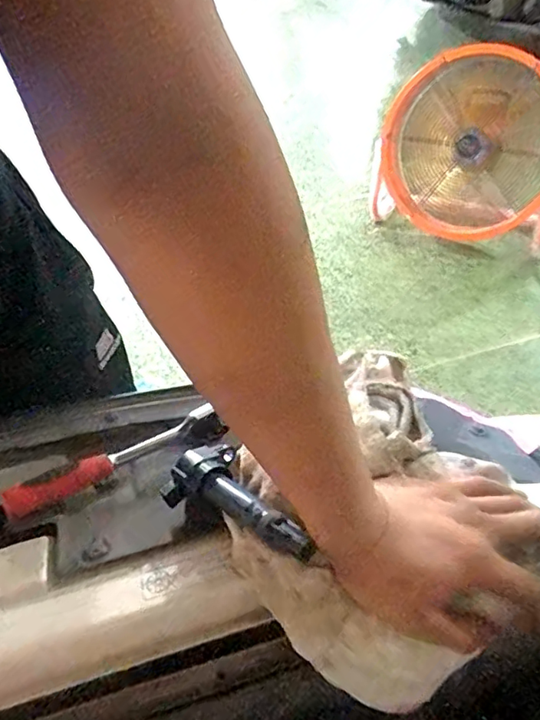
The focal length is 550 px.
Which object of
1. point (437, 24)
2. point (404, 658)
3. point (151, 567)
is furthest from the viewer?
point (437, 24)

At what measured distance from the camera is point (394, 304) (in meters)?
1.65

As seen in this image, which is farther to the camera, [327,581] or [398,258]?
[398,258]

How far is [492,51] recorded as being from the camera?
1.51m

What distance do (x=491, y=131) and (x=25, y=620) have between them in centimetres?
173.9

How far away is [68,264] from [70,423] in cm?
16.5

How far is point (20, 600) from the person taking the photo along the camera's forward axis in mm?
411

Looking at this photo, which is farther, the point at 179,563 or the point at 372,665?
the point at 179,563

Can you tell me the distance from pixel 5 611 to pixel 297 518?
226 mm

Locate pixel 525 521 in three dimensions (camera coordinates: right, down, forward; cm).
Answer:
(17.3, 10.9, 37.3)

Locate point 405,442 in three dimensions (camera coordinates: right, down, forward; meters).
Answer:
(0.106, 0.064, 0.432)

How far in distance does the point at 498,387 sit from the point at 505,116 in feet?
2.60

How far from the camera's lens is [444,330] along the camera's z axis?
1.55 m

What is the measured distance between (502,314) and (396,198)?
48.2cm

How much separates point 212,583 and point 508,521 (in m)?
0.21

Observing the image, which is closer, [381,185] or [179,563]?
[179,563]

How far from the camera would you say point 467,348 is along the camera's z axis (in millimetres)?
1483

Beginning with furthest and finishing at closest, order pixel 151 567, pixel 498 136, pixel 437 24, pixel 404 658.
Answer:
pixel 437 24, pixel 498 136, pixel 151 567, pixel 404 658

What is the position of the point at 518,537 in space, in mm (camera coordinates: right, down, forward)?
(167, 118, 370)

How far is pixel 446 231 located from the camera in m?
1.72

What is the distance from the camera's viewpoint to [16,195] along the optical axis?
0.52 meters

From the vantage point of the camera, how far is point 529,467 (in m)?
0.48

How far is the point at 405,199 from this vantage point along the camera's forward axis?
1722 millimetres
